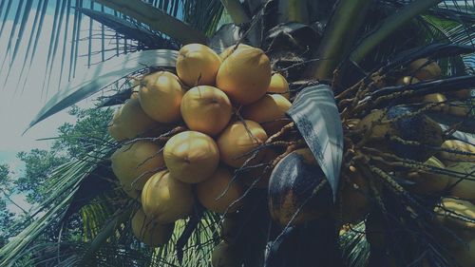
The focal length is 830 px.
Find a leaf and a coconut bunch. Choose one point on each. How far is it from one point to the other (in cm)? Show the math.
Leaf: at (103, 78), depth: about 281.0 cm
Coconut bunch: at (198, 135), depth: about 271.5 cm
Difference across the image: about 37.8 cm
Depth difference = 281.0 - 271.5 = 9.5 cm
Straight-line distance = sqrt(difference across the image^2 + depth difference^2) = sqrt(37.8^2 + 9.5^2) = 39.0 cm
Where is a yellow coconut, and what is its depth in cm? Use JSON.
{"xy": [244, 75], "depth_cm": 276.8}
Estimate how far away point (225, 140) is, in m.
2.738
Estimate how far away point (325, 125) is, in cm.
242.6
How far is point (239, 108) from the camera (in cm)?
282.4
